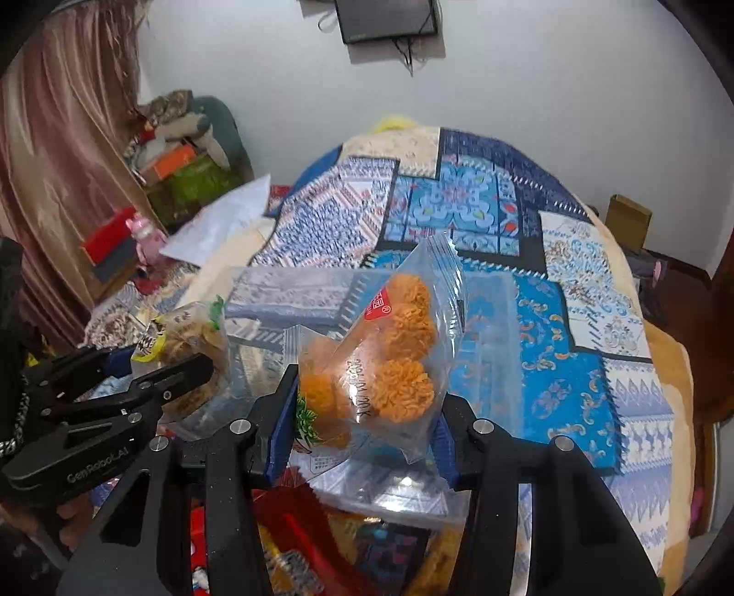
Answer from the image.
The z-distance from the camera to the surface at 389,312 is 9.8 cm.
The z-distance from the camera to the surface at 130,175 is 115.8 cm.
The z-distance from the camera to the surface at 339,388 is 9.4 cm.
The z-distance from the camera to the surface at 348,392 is 9.2 cm.
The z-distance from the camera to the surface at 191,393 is 13.6 cm.
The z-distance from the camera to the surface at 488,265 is 32.6 cm.
